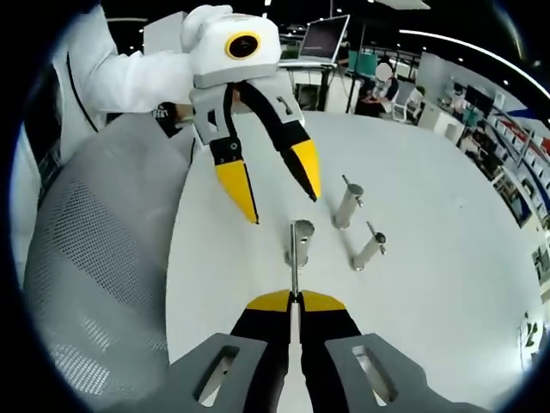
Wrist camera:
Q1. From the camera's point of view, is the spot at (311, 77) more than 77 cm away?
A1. yes

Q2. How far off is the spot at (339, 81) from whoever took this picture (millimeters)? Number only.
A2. 1620

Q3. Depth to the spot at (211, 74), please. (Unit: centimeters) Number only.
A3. 10.9

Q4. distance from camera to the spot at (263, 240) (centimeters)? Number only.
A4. 21.9

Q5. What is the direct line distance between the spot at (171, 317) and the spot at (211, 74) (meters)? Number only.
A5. 0.237

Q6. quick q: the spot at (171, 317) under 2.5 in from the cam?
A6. no

